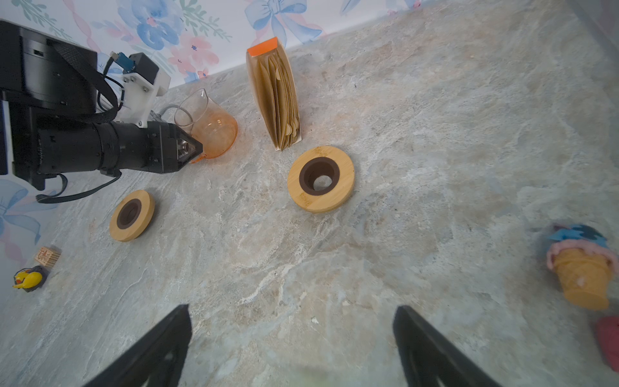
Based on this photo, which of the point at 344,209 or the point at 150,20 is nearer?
the point at 344,209

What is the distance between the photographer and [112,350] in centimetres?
34.3

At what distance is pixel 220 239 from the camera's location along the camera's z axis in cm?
36.3

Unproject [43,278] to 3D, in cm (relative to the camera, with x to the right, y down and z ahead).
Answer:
(-54.9, 17.6, 47.3)

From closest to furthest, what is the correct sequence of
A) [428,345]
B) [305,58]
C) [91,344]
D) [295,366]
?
[428,345] < [295,366] < [91,344] < [305,58]

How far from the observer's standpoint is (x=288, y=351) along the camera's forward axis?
0.26m

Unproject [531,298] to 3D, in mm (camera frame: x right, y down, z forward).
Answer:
(230, 95, 209)

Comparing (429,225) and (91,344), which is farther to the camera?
(91,344)

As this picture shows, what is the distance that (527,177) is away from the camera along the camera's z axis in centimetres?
25.0

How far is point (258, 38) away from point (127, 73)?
0.36m

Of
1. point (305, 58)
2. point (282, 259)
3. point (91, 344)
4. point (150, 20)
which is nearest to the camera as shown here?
point (282, 259)

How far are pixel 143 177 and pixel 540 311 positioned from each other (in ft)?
2.21

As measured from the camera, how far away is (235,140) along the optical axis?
45.2 cm

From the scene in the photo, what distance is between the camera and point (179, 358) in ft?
0.23

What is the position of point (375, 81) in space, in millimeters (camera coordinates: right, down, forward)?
(147, -189, 389)

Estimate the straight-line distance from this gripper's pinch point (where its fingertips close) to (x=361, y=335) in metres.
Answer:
0.19

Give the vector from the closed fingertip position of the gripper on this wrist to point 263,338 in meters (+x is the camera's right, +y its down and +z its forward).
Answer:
(-0.037, 0.123, 0.181)

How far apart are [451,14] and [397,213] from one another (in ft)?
1.24

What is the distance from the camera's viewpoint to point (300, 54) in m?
0.50

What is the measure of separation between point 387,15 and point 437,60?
193mm

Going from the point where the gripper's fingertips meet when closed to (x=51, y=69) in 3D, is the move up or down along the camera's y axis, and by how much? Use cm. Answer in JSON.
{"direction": "up", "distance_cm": 15.6}

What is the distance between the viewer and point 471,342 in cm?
21.0

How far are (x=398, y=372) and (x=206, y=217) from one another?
0.34 metres

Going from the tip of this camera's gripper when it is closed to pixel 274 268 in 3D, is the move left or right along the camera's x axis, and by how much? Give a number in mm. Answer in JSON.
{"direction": "left", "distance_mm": 26}

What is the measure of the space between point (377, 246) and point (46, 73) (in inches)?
14.81

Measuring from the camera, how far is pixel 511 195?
248mm
